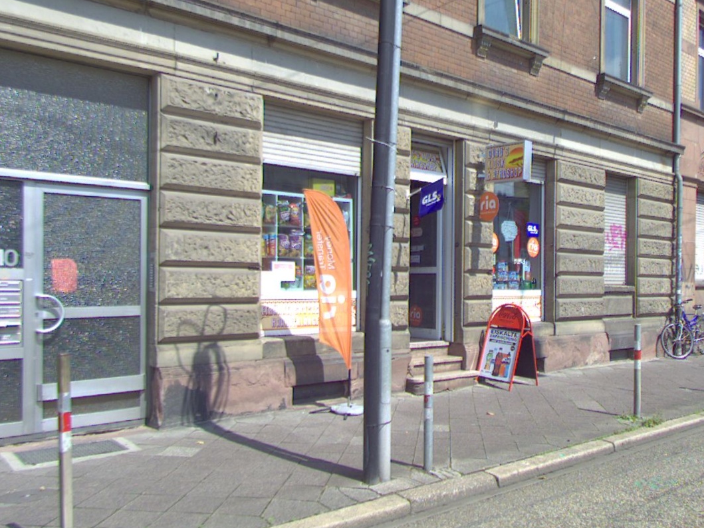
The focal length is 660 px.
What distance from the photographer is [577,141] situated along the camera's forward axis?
1078cm

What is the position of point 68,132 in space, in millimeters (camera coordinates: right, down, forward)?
(-2563, -1141, 6194)

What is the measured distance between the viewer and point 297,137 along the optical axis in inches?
305

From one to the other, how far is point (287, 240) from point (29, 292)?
2.71m

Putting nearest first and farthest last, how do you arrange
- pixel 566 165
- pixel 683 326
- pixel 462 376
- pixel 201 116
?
pixel 201 116
pixel 462 376
pixel 566 165
pixel 683 326

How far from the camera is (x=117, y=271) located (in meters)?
6.45

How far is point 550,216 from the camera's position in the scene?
1051 centimetres

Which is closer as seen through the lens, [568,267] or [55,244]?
[55,244]

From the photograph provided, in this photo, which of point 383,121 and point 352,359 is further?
point 352,359

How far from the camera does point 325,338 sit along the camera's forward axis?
715cm

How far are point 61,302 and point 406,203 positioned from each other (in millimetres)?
4160

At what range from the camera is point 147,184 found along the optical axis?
668 cm

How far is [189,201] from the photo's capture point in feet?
21.9

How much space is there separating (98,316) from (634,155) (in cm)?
971

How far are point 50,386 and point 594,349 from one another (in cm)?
834

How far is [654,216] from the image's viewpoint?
12327 millimetres

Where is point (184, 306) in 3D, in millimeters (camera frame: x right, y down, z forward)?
(-1644, 411, 6632)

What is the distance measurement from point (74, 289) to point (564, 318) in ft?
24.3

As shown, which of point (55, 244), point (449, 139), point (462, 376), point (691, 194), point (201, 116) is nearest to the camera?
point (55, 244)

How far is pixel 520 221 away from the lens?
10.9m

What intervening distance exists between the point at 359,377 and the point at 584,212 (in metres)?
5.24

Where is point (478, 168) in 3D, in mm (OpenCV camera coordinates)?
(1816, -1311, 9346)

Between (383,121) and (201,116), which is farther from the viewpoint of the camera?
(201,116)
